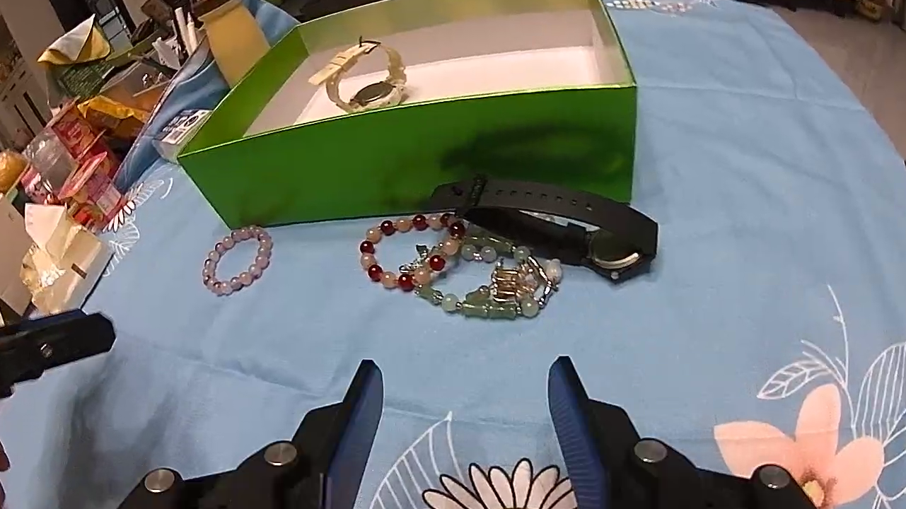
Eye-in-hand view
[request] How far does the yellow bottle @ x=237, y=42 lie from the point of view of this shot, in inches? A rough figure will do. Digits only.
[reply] 16
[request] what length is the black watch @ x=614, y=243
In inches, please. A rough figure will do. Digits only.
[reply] 4
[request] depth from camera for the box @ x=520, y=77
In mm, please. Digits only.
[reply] 327
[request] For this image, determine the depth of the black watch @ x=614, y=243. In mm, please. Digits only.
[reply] 198
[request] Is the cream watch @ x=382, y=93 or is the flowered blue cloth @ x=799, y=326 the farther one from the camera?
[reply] cream watch
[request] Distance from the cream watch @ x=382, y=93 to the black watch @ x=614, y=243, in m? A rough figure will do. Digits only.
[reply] 0.22
